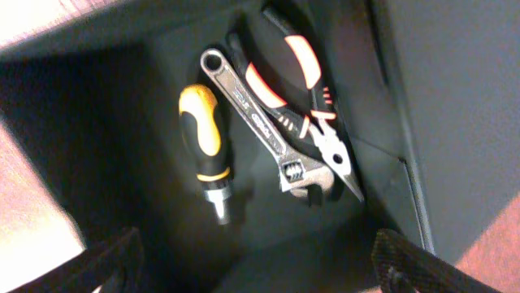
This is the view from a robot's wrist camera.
The gripper's remaining advance to be level with the screwdriver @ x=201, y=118 is 100 mm.
The approach depth from the fingertips to the wrench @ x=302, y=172 is about 113 mm.
Going by the hand-eye camera, the hand must shift toward the screwdriver up.
Relative to the gripper, the wrench is on the right.
